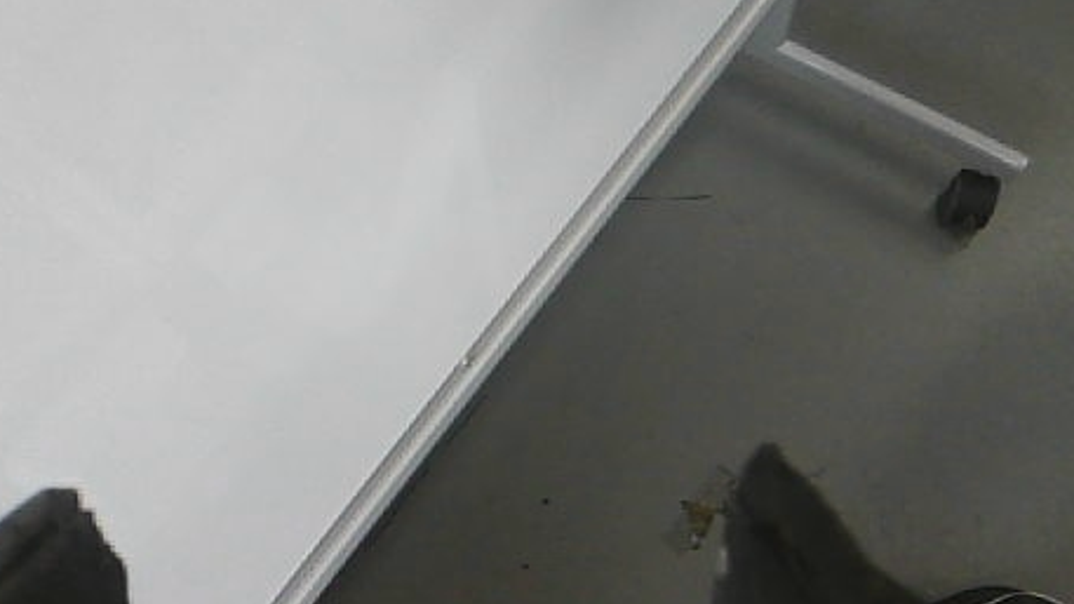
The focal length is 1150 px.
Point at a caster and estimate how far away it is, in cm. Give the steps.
Position in the image: (962, 200)
Endpoints: (949, 236), (982, 171)
Apparent size = sqrt((982 - 949)**2 + (236 - 171)**2) = 73 px
Physical size ~ 6.8 cm
Distance from the camera = focal length * physical size / apparent size = 1150 * 6.8 / 73 = 107.1 cm
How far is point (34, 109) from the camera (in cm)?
35.3
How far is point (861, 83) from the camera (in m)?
1.134
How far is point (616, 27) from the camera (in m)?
0.491
